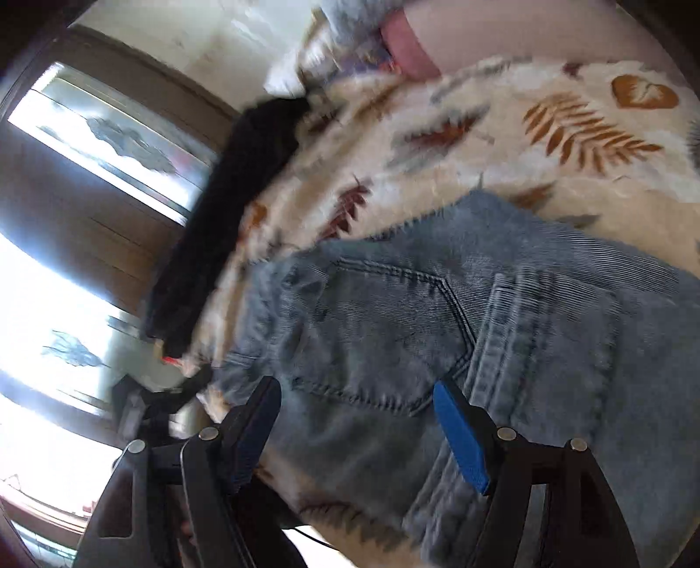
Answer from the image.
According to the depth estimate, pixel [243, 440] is 7.3 cm from the camera.
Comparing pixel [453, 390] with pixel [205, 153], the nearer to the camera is pixel [453, 390].
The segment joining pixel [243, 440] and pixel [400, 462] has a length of 9.6 cm.
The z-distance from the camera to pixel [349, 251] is 22.4 cm.
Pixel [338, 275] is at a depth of 22.3 cm.
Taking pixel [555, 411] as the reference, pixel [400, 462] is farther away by 3.5 cm.
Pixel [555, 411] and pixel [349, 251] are 19.0 cm apart.
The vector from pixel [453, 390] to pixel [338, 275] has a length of 14.8 cm.
